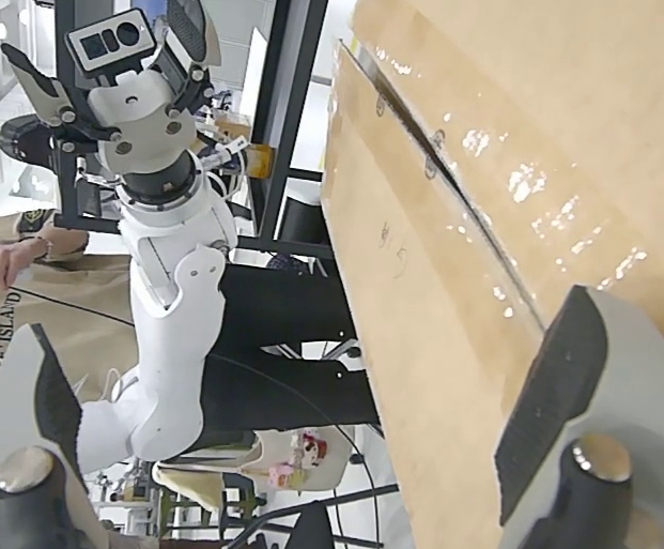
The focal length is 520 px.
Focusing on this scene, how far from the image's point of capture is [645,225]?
10.1cm

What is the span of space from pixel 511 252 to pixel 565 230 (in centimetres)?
2.1

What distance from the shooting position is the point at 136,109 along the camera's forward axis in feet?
1.15

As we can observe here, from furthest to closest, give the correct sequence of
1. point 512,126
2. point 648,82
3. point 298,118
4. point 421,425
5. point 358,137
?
point 298,118 → point 358,137 → point 421,425 → point 512,126 → point 648,82

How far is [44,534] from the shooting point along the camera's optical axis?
2.54 inches

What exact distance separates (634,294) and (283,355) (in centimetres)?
95.8

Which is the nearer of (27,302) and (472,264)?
(472,264)

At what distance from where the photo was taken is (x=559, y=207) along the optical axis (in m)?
0.12

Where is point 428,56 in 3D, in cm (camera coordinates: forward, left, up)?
(20.7, -3.9, 8.7)

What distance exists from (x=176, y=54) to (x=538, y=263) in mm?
305

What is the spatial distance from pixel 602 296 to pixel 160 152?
0.35m

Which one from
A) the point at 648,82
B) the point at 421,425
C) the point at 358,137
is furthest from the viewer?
the point at 358,137

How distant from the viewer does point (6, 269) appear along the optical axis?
0.93 metres

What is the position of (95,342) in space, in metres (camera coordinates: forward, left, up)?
(0.908, 0.421, -0.129)

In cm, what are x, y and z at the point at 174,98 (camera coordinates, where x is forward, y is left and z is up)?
(35.9, 11.2, 12.1)

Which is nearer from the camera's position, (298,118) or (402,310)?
(402,310)

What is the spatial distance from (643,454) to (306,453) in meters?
1.24

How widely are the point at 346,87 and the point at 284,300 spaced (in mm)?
737

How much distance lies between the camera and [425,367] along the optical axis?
199mm

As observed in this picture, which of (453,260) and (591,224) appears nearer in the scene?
(591,224)

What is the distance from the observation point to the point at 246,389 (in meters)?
0.93

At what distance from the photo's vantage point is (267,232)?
98.2 centimetres

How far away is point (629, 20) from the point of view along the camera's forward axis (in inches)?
4.65
